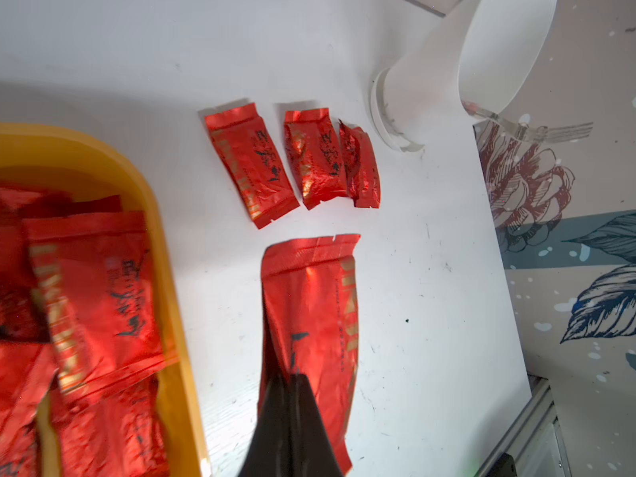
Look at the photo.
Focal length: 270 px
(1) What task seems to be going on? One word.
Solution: Sorting
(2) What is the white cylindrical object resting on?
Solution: The white surface
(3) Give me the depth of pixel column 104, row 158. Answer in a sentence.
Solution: From the viewpoint of this photo, pixel column 104, row 158 is 13.7 cm away.
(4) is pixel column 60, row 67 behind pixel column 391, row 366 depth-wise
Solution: No
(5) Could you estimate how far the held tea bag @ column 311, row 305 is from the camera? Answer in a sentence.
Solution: From where the picture was taken, the held tea bag @ column 311, row 305 is about 10.1 cm away.
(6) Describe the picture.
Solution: A dark gripper is at a shiny red packet above a white surface, with three smaller red packets, a white cylindrical object and a yellow container of red packets nearby.
